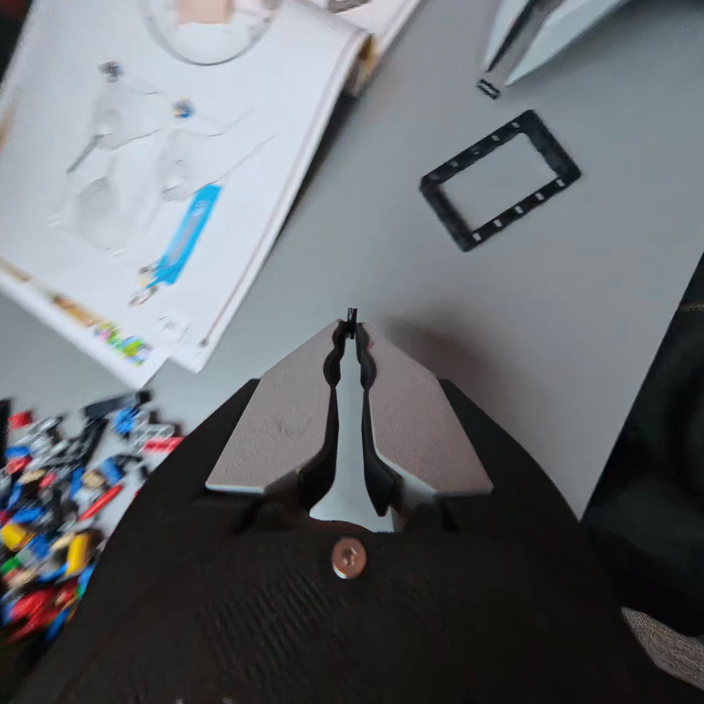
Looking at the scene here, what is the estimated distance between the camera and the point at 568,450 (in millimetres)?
180

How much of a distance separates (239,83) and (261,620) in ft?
0.819

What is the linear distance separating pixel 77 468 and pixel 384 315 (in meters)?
0.211

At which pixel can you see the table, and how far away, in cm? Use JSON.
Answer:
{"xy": [362, 228], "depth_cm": 19.6}

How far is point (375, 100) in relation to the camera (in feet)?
0.667

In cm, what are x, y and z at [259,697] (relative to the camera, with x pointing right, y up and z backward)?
(-1.2, -4.3, -3.7)

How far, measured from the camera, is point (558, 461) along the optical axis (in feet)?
0.589

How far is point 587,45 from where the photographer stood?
0.203 metres

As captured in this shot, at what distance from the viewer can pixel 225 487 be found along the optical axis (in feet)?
0.212

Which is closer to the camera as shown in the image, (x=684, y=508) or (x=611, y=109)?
(x=684, y=508)

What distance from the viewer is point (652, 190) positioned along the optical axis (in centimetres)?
19.3

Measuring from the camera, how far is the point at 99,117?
0.190 metres

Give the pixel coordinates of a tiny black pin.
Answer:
[351, 323]

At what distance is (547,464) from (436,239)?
156 millimetres

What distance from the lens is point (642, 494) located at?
166 mm

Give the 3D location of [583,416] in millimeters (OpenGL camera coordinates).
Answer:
(143, -40, -182)

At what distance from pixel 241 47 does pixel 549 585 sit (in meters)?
0.274

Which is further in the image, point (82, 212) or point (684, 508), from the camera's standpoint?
point (82, 212)

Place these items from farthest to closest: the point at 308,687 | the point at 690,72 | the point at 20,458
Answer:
the point at 690,72
the point at 20,458
the point at 308,687
